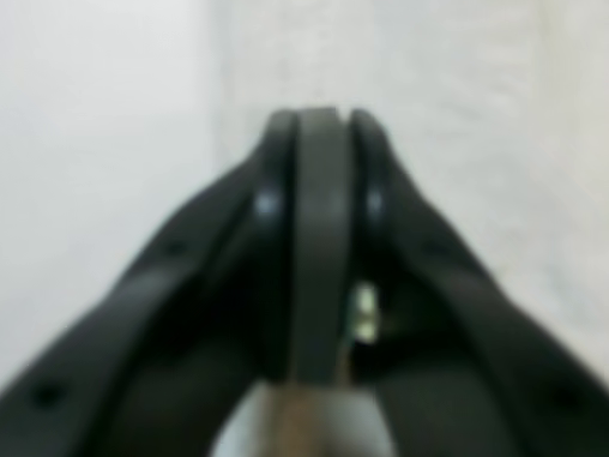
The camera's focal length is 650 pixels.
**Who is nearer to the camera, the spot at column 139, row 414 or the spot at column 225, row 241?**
The spot at column 139, row 414.

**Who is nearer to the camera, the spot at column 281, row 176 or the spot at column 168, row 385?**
The spot at column 168, row 385.

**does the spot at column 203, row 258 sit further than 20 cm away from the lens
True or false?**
false

